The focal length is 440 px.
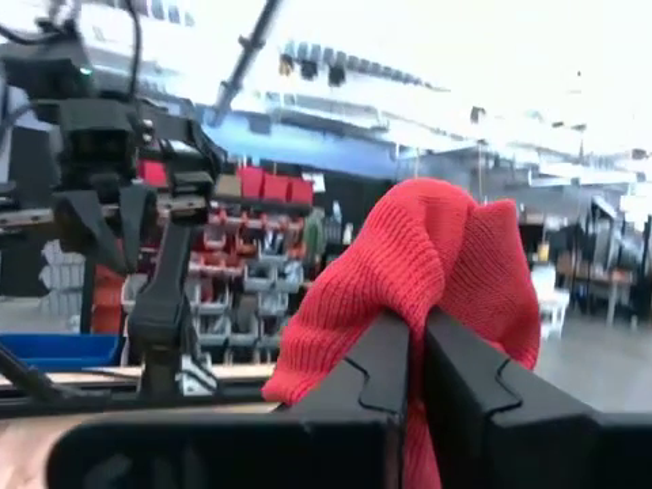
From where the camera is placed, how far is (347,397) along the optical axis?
6.2 cm

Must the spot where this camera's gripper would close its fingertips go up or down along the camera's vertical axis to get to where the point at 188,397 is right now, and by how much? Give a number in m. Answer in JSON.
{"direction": "down", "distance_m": 0.214}

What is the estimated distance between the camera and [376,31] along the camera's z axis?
4.089 metres

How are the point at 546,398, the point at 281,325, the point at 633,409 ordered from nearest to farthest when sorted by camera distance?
the point at 546,398, the point at 281,325, the point at 633,409

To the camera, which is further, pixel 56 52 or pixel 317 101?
pixel 317 101

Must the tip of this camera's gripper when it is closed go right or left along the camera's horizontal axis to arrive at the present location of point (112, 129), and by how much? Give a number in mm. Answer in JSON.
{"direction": "left", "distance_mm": 194}

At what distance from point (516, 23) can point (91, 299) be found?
395.3 centimetres

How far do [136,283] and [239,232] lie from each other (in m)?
0.600

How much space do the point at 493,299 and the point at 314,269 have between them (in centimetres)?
233.1

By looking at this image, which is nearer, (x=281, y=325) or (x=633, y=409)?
(x=281, y=325)

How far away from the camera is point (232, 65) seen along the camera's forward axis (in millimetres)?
4310

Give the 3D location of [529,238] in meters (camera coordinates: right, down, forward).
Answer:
(2.358, -0.070, 4.919)

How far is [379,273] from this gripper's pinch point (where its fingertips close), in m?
0.018

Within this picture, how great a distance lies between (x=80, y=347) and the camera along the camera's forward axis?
90.69 inches

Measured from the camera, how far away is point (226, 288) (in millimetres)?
2290

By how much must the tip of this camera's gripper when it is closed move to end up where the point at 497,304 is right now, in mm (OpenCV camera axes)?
(25, -4, 4)

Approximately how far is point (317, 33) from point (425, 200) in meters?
4.536

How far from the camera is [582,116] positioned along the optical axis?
15.933 ft

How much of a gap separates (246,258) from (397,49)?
9.936 feet

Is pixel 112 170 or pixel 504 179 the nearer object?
pixel 112 170

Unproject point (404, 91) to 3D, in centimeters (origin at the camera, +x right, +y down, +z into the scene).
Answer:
(86.9, -168.1, 481.2)

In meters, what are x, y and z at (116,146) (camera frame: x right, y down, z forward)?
(-0.177, -0.084, 0.392)

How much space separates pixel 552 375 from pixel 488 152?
2701 millimetres

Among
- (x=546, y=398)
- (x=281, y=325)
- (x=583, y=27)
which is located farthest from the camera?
(x=583, y=27)

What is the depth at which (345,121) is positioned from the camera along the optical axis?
4803 millimetres

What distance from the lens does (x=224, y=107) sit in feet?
15.279

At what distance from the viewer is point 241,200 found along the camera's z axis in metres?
2.311
